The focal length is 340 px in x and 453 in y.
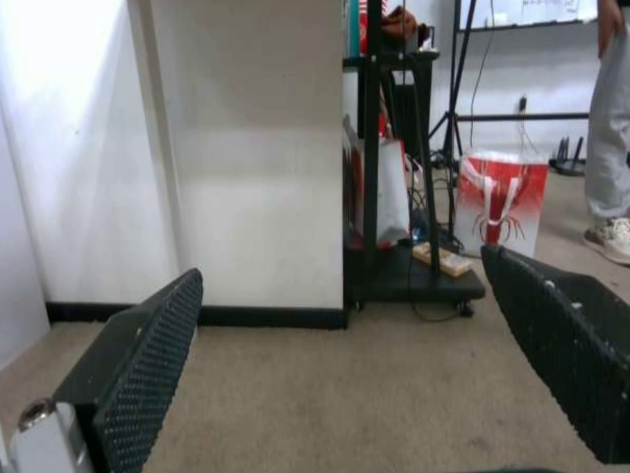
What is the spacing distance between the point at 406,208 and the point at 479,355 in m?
0.402

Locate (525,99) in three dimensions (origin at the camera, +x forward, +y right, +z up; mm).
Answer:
(2676, 1659, 806)

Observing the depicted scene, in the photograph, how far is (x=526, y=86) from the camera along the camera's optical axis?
2652 mm

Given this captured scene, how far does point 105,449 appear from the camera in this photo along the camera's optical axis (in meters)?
0.065

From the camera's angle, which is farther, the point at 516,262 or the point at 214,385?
the point at 214,385

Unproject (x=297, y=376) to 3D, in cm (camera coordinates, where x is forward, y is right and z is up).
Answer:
(80.6, -4.1, -24.9)

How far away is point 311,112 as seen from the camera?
82.2 cm

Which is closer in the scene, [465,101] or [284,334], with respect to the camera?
[284,334]

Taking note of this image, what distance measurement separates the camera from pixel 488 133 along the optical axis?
2696 millimetres

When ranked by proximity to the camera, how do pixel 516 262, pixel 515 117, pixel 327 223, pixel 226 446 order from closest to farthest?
pixel 516 262 < pixel 226 446 < pixel 327 223 < pixel 515 117

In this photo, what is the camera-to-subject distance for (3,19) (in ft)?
2.685

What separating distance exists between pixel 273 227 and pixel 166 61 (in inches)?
15.59

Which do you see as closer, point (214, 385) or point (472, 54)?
point (214, 385)

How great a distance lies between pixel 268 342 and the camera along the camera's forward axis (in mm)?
913

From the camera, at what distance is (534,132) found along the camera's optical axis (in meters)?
2.670

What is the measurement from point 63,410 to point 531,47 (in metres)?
3.227

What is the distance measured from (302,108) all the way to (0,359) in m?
0.903

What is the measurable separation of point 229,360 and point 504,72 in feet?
8.935

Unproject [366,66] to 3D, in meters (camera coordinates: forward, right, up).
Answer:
(0.907, 0.139, 0.338)

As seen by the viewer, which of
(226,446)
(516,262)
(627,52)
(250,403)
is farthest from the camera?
(627,52)

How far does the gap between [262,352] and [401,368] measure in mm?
350

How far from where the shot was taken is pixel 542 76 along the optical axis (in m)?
2.625

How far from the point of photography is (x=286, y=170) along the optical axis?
0.860 m
